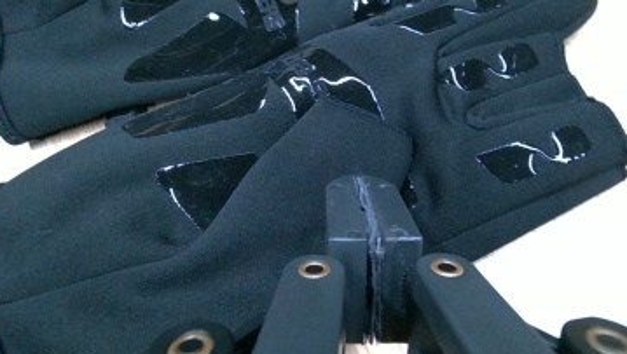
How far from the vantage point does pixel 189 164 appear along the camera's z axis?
5.74 inches

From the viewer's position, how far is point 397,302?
74mm

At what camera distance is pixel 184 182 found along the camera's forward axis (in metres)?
0.144

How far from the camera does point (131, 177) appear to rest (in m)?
0.145

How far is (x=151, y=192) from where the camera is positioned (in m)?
0.143

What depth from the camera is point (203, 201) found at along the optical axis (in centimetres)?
14.3

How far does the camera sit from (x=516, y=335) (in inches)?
2.01

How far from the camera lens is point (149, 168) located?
0.146 metres

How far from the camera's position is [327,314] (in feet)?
0.184
